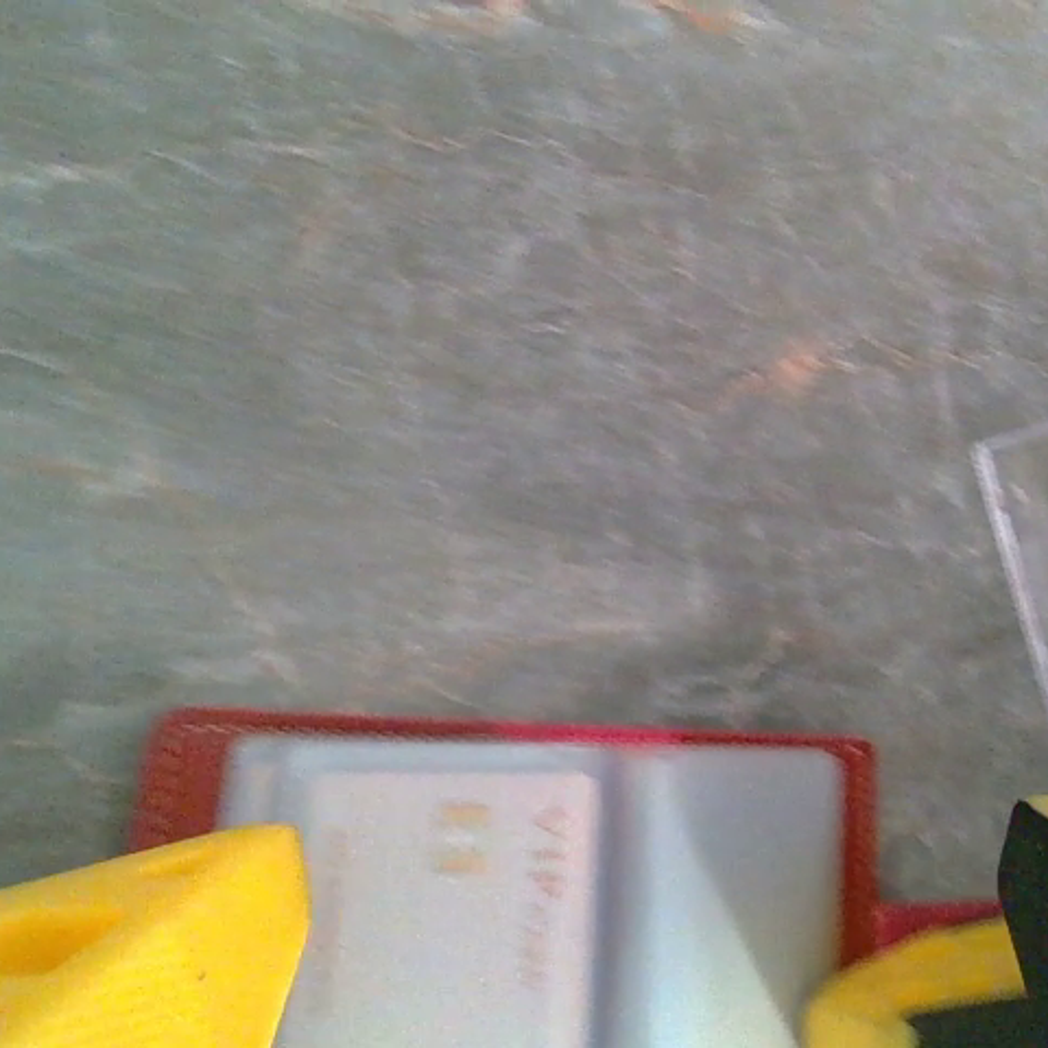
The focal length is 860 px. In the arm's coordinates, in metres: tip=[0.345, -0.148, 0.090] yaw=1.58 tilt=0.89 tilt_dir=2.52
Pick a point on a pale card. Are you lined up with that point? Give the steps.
Pale card: at (457, 896)
Going straight down, the gripper lands at: (429, 803)
Error right in the picture ~ 0.006 m
Error up in the picture ~ -0.015 m
Picture right, in the arm's axes = (cos(yaw), sin(yaw)) = (cos(1.58), sin(1.58)) = (-0.009, 1.000)
Picture up, in the arm's axes = (-sin(yaw), cos(yaw)) = (-1.000, -0.009)
Move = error right * picture right + error up * picture up = 0.006 * (-0.009, 1.000) + (-0.015) * (-1.000, -0.009) = (0.015, 0.006) m
New position = tip + move = (0.345, -0.148) + (0.015, 0.006) = (0.360, -0.142) m
Distance to move = sqrt(0.015**2 + 0.006**2) = 0.016 m
Lined up (within 0.02 m)? 0.016 < 0.02, so yes
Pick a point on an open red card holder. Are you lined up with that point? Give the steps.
Open red card holder: at (501, 736)
Going straight down, the gripper lands at: (429, 803)
Error right in the picture ~ 0.018 m
Error up in the picture ~ 0.011 m
Picture right, in the arm's axes = (cos(yaw), sin(yaw)) = (cos(1.58), sin(1.58)) = (-0.009, 1.000)
Picture up, in the arm's axes = (-sin(yaw), cos(yaw)) = (-1.000, -0.009)
Move = error right * picture right + error up * picture up = 0.018 * (-0.009, 1.000) + 0.011 * (-1.000, -0.009) = (-0.011, 0.018) m
New position = tip + move = (0.345, -0.148) + (-0.011, 0.018) = (0.334, -0.130) m
Distance to move = sqrt((-0.011)**2 + 0.018**2) = 0.021 m
Lined up (within 0.02 m)? 0.021 >= 0.02, so no
